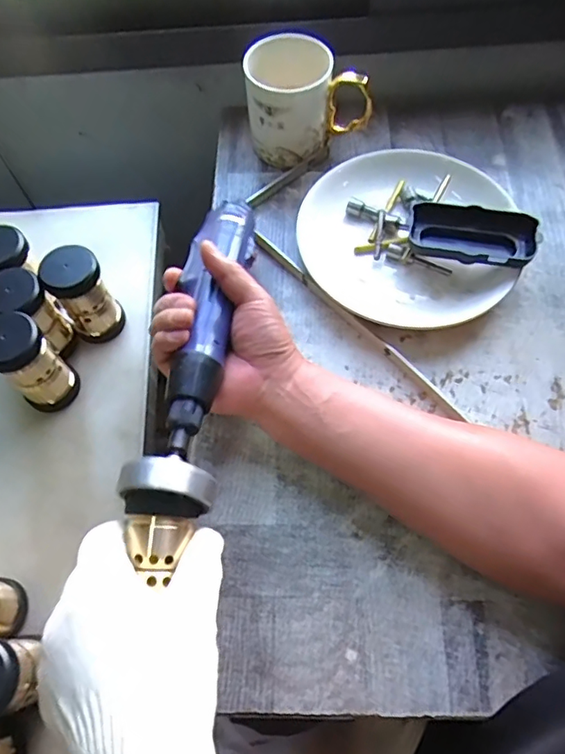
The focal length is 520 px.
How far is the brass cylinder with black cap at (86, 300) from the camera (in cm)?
44.4
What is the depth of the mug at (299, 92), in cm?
53.5
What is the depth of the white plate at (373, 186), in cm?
48.9
